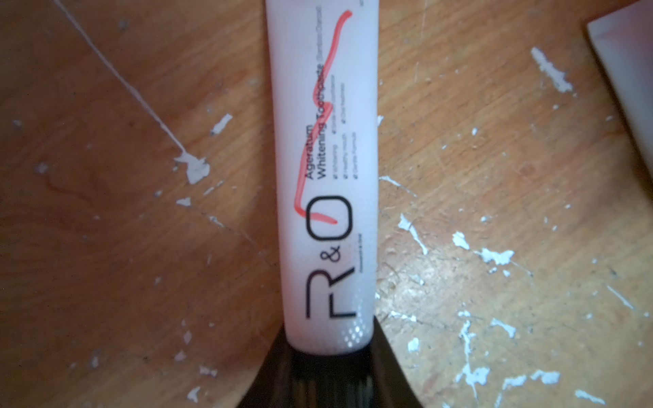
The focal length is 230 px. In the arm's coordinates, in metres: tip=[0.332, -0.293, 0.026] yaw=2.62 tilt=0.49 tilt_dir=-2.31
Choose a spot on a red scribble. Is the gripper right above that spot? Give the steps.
Red scribble: pixel (323, 119)
Where the gripper would land: (326, 319)
Gap right in the image ≈ -0.003 m
Gap up in the image ≈ 0.074 m
Image right, in the arm's axes = (cos(yaw), sin(yaw)) = (cos(2.62), sin(2.62)) = (-0.867, 0.498)
Image up, in the arm's axes = (-sin(yaw), cos(yaw)) = (-0.498, -0.867)
Move = gap right · image right + gap up · image up = -0.003 · (-0.867, 0.498) + 0.074 · (-0.498, -0.867) = (-0.034, -0.066) m
Target = tip + move = (0.332, -0.293) + (-0.034, -0.066) = (0.298, -0.359) m
Distance to move = √((-0.034)² + (-0.066)²) = 0.074 m
Lined up (within 0.02 m)? 0.074 ≥ 0.02, so no
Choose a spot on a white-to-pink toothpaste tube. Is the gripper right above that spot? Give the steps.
White-to-pink toothpaste tube: pixel (323, 34)
Where the gripper would land: (326, 319)
Gap right in the image ≈ -0.003 m
Gap up in the image ≈ 0.102 m
Image right, in the arm's axes = (cos(yaw), sin(yaw)) = (cos(2.62), sin(2.62)) = (-0.867, 0.498)
Image up, in the arm's axes = (-sin(yaw), cos(yaw)) = (-0.498, -0.867)
Move = gap right · image right + gap up · image up = -0.003 · (-0.867, 0.498) + 0.102 · (-0.498, -0.867) = (-0.048, -0.090) m
Target = tip + move = (0.332, -0.293) + (-0.048, -0.090) = (0.284, -0.383) m
Distance to move = √((-0.048)² + (-0.090)²) = 0.102 m
Lined up (within 0.02 m)? 0.102 ≥ 0.02, so no
